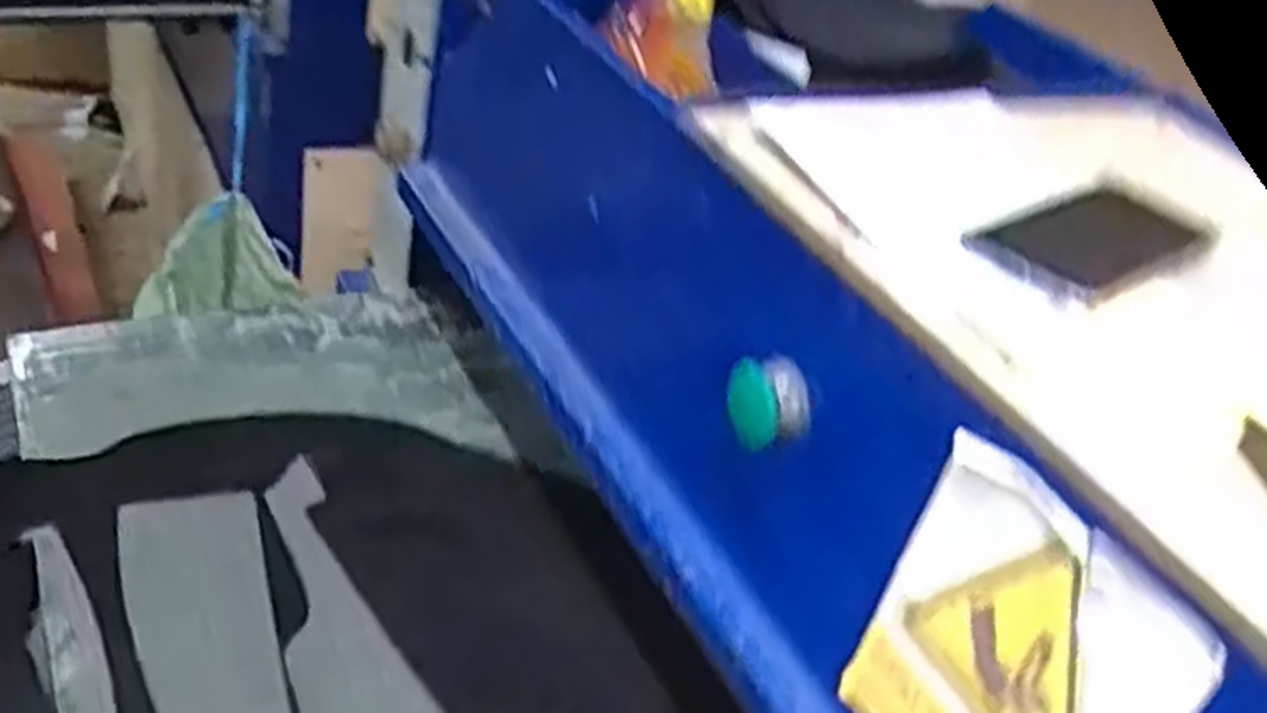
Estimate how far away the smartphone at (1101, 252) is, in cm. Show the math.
Edges: (963, 244), (1211, 236)
True size across the line of sight ≈ 12.8 cm
Size in pixels = √((1211 - 963)² + (244 - 236)²) = 248 px
Focal length ≈ 1150 px
Distance from the camera = focal length × true size / size in pixels = 1150 × 12.8 / 248 = 59.4 cm
